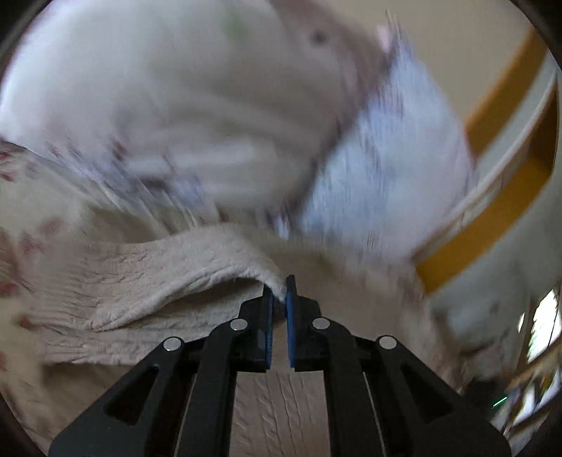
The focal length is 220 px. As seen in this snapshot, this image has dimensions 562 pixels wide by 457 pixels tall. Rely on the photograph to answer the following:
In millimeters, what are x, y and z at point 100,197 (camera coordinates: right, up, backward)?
(-206, 37, -182)

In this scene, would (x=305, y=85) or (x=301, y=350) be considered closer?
(x=301, y=350)

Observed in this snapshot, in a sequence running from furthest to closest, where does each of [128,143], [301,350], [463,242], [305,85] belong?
[463,242]
[305,85]
[128,143]
[301,350]

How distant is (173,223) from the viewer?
22.3cm

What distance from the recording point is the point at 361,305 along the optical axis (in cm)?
34.7

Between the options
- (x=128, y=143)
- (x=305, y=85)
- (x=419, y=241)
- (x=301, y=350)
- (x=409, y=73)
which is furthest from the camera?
(x=419, y=241)

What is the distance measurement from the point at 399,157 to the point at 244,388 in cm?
37.6

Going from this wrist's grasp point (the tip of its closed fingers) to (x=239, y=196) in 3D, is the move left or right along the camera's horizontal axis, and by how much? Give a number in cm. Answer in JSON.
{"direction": "left", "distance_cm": 4.6}

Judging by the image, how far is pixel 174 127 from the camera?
0.538 feet

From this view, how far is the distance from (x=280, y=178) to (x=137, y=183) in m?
0.167

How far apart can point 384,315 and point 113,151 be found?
0.496 m

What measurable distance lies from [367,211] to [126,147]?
355 mm

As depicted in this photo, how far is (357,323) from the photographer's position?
1.002 feet

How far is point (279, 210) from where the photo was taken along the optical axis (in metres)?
0.292

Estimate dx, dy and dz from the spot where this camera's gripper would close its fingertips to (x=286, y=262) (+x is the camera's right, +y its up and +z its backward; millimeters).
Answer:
(10, -11, -166)

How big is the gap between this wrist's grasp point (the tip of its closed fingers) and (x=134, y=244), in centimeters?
14.4

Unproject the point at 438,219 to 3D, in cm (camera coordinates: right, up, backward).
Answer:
(36.6, 2.4, -39.9)

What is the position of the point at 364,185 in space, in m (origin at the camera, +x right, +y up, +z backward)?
(0.135, 0.070, -0.320)

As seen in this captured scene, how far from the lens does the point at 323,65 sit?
18.7 cm

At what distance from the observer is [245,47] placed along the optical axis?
139 millimetres

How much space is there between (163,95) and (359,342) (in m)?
0.213

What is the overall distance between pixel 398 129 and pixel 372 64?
114 millimetres

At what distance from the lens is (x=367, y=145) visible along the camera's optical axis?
0.961ft

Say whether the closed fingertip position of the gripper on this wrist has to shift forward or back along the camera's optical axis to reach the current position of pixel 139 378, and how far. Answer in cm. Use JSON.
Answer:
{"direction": "back", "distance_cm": 8.5}

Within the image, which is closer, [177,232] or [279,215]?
[177,232]

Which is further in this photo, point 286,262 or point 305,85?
point 286,262

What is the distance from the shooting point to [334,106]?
23.4cm
